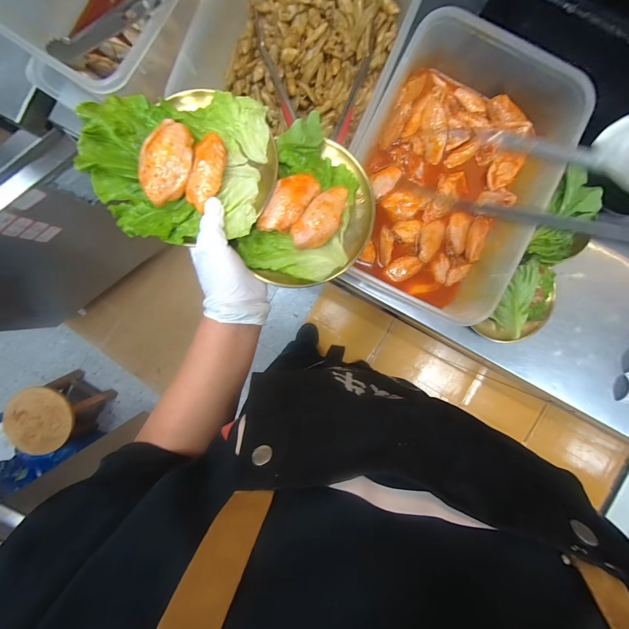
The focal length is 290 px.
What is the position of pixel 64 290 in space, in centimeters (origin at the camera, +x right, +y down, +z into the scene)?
(-108.9, -10.6, 125.2)

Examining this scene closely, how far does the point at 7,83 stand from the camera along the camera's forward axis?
0.467 m

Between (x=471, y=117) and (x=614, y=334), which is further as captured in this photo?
(x=614, y=334)

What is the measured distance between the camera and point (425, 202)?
1.438ft

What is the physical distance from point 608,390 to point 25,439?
1.701 meters

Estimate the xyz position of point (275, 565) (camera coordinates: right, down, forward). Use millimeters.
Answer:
(-18, 119, 136)

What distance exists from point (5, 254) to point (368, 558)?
131.1 centimetres

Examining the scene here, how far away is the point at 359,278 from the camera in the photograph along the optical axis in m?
0.467

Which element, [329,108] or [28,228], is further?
[28,228]

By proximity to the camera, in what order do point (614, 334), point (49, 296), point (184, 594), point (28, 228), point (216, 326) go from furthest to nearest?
point (49, 296)
point (28, 228)
point (614, 334)
point (216, 326)
point (184, 594)

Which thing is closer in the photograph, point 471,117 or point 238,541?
point 238,541

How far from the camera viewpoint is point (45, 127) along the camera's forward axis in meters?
0.505

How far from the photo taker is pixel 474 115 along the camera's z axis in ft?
1.421

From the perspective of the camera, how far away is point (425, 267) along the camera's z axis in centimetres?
45.5

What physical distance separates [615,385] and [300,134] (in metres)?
0.657

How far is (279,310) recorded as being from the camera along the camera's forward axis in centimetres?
129.0

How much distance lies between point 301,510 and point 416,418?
0.100 m

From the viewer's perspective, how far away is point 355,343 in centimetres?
132.4

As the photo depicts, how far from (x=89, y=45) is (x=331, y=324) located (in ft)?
3.536

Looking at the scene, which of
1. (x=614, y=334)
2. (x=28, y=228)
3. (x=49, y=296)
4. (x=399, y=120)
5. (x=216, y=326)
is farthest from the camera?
(x=49, y=296)

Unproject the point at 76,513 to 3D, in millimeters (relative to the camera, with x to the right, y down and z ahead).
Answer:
(-147, 123, 177)

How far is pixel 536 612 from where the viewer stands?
0.426 feet

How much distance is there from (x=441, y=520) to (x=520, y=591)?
0.129ft
